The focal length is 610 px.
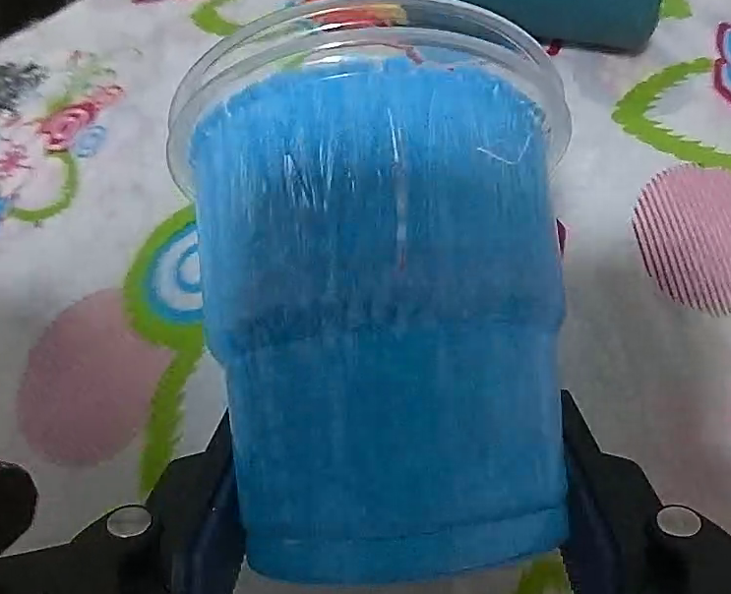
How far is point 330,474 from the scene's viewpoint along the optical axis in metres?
0.08

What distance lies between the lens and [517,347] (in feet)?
0.28

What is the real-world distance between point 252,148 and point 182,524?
0.06 meters

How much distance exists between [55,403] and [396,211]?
0.477 ft

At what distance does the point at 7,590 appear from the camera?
0.07 meters

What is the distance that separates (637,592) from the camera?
0.225 ft

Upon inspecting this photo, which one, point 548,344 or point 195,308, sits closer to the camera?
point 548,344

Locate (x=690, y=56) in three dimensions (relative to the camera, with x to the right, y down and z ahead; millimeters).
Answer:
(129, -95, 203)

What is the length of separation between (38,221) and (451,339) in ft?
0.64

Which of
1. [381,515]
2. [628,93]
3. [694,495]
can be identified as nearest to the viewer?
[381,515]

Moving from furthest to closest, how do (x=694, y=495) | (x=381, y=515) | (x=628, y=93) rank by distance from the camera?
(x=628, y=93) → (x=694, y=495) → (x=381, y=515)

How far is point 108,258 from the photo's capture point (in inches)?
7.80

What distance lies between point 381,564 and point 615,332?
0.11 meters

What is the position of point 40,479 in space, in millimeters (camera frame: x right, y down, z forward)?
(-100, 57, 162)

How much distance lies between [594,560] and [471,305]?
1.69 inches

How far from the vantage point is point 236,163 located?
8.9 cm

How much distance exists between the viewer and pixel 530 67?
98 mm

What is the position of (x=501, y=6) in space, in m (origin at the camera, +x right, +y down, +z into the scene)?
(0.049, -0.106, 0.199)

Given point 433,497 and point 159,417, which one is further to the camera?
point 159,417

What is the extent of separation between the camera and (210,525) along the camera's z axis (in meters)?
0.08

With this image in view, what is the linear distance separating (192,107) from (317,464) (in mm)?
61

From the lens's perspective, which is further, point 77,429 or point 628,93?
point 628,93

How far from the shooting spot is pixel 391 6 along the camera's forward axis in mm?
89
